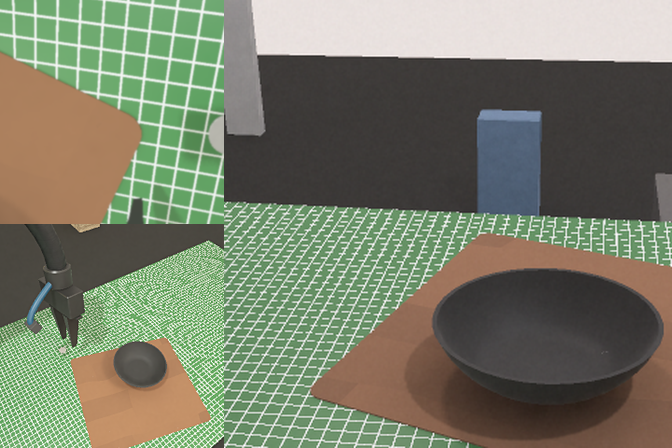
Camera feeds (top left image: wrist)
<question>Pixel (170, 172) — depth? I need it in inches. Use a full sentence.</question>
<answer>Measured from the camera, pixel (170, 172) is 6.8 inches away.</answer>
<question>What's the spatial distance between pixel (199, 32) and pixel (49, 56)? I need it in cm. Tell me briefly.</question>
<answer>Straight-line distance, pixel (199, 32) to pixel (49, 56): 7.1 centimetres.</answer>
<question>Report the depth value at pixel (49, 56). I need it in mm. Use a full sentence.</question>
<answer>The estimated depth of pixel (49, 56) from the camera is 172 millimetres.</answer>
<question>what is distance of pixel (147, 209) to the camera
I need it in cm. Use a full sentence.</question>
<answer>From the lens, pixel (147, 209) is about 18.3 centimetres away.</answer>
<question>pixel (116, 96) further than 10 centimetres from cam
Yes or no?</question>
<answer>yes</answer>
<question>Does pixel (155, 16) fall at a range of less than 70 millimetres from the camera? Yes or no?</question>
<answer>no</answer>
